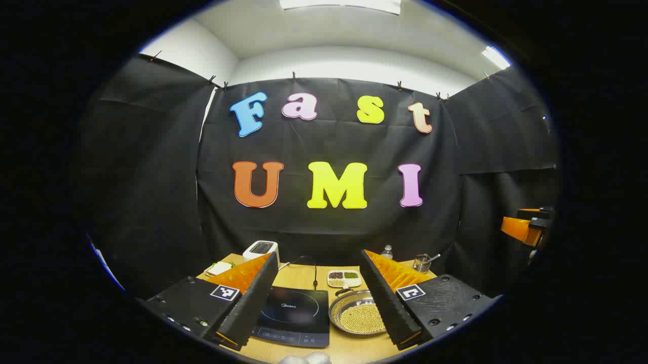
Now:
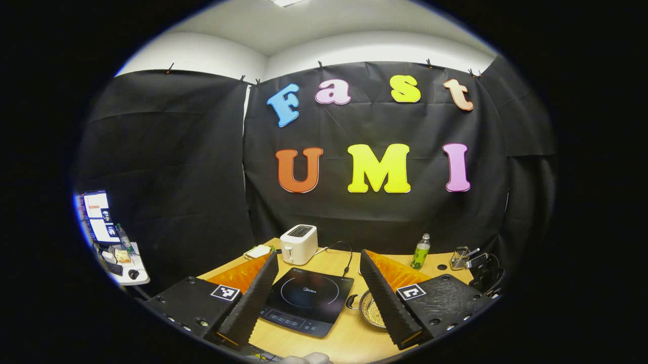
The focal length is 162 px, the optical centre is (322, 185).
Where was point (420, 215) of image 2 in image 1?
[377, 228]
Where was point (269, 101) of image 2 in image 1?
[233, 107]
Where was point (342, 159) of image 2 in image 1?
[302, 175]
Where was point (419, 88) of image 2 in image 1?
[384, 110]
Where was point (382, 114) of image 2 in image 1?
[345, 133]
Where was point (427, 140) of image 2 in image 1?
[384, 160]
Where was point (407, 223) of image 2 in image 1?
[364, 236]
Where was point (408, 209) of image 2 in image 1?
[364, 223]
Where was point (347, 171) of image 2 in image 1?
[307, 187]
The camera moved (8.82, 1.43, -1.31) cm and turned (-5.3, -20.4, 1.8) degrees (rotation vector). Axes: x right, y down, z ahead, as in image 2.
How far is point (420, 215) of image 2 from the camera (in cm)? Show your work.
In image 1: (377, 228)
Lens distortion: too large to triangulate
Depth ≈ 74.1 cm
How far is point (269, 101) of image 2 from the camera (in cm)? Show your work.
In image 1: (233, 107)
Lens distortion: too large to triangulate
Depth ≈ 100.7 cm
